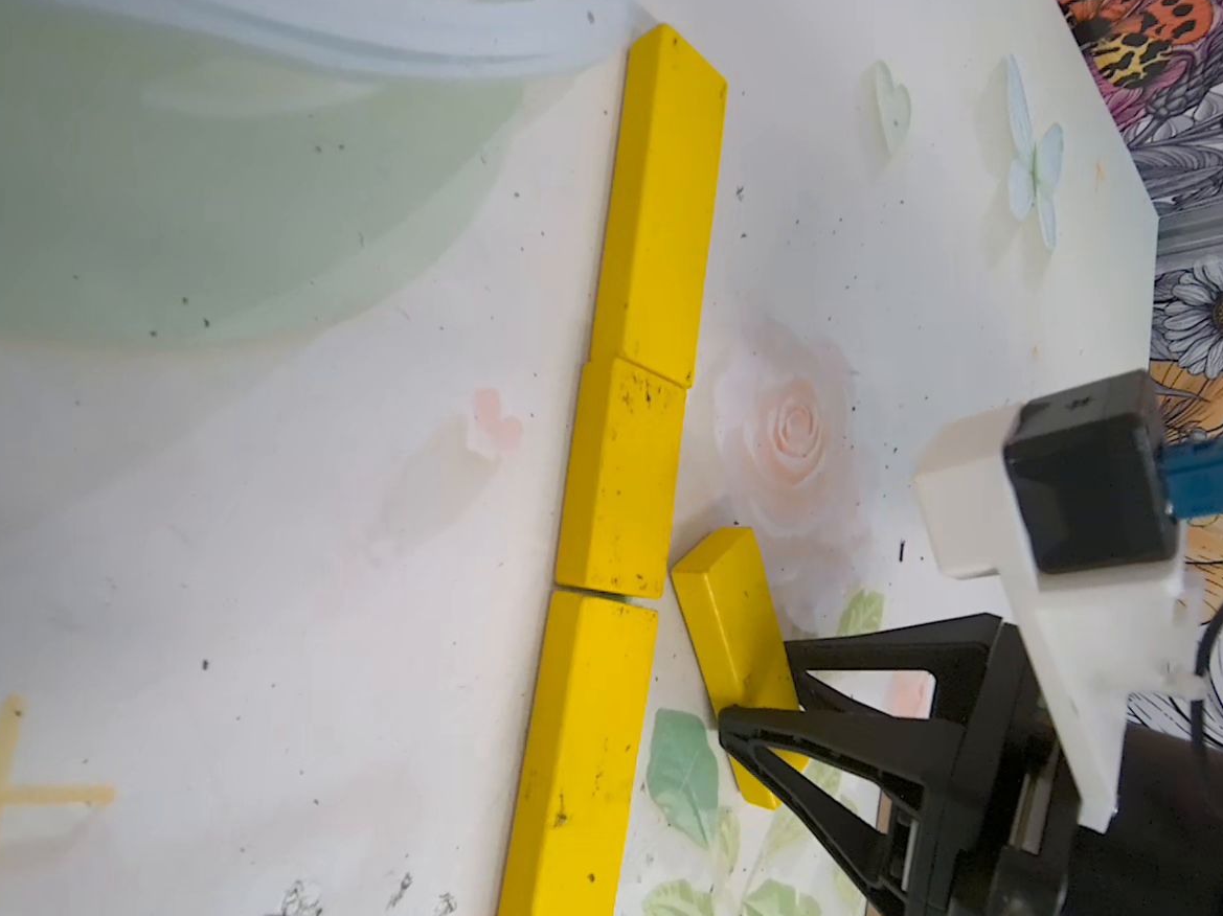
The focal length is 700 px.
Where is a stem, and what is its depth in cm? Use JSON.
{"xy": [626, 475], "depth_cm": 18.9}
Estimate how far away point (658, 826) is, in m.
0.22
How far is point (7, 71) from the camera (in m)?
0.11
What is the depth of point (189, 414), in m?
0.13
